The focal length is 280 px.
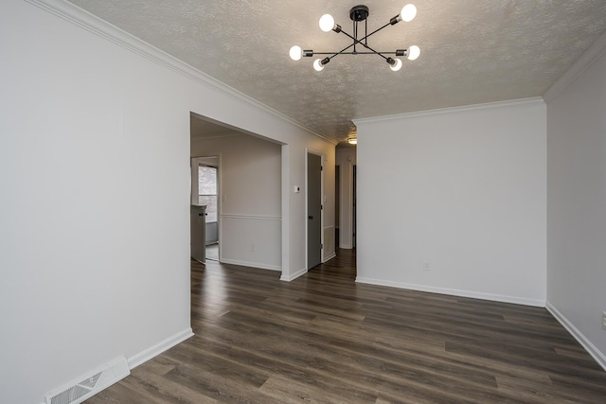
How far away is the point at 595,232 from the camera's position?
233 cm

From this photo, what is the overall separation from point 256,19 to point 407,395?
270 cm

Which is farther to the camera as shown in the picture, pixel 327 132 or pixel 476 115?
pixel 327 132

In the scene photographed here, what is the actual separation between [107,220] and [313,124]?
3.34 meters

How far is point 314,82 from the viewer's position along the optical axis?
2900 mm

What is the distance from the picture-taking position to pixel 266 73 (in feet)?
8.81

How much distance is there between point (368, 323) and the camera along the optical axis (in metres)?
2.96

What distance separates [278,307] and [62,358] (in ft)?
6.60

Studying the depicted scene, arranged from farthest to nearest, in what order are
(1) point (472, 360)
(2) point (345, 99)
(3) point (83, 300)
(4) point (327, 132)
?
(4) point (327, 132) → (2) point (345, 99) → (1) point (472, 360) → (3) point (83, 300)

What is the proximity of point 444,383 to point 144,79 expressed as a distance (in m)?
3.20

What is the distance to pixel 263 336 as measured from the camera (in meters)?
2.67

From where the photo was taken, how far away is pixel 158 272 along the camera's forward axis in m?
2.37

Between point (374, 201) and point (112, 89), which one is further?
point (374, 201)

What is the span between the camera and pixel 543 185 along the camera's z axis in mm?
3373

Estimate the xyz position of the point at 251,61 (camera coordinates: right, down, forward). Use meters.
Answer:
(-0.45, -1.22, 2.46)

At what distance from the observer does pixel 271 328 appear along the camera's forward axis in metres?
2.82

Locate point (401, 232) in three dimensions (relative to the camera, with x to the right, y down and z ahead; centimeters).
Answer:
(143, 44, 409)

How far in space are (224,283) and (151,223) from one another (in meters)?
2.22

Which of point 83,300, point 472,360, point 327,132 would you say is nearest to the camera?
point 83,300

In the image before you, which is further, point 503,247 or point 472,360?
point 503,247

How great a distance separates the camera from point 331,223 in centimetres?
611

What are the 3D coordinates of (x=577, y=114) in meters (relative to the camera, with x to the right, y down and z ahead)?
(2.55, -0.82, 2.62)

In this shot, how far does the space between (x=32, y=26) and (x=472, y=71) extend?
10.8 feet
